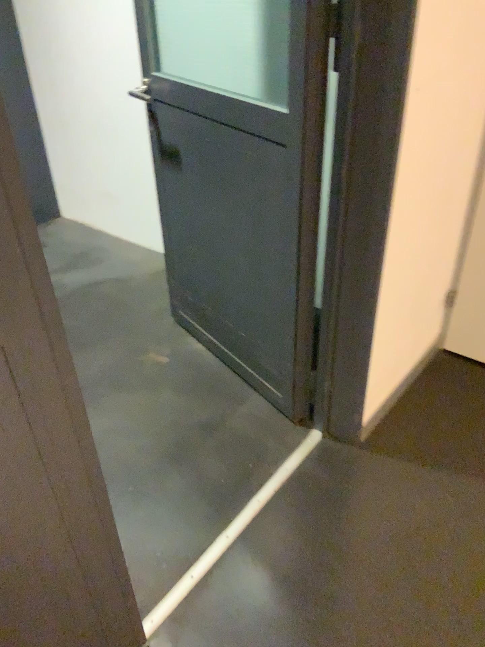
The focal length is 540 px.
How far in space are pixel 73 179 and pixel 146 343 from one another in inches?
57.6

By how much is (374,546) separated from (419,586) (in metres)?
0.15

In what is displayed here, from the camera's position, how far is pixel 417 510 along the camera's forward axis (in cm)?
161

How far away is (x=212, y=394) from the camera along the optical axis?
206 cm

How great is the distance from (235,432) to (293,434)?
202mm

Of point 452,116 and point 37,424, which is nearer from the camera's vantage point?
point 37,424

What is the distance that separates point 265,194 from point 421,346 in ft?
3.12

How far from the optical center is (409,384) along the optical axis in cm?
206

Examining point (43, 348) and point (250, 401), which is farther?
point (250, 401)

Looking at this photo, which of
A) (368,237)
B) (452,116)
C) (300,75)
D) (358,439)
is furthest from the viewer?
(358,439)

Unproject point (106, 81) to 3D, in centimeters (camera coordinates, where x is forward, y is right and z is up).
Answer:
(270, -68, 118)

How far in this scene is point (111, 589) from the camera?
1136 mm

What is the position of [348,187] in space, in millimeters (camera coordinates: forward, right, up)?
(1369, 271, 327)

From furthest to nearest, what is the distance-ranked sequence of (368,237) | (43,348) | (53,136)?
1. (53,136)
2. (368,237)
3. (43,348)

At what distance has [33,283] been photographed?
724 millimetres

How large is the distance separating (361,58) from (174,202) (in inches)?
40.0

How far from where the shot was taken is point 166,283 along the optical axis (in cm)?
240

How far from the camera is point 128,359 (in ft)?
7.40

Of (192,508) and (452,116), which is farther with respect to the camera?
(192,508)

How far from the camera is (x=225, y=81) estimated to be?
60.9 inches

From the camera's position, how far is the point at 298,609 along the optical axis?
138 centimetres

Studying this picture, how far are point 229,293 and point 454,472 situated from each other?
95 centimetres

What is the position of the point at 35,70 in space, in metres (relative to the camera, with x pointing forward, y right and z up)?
(3.00, -1.14, 1.36)
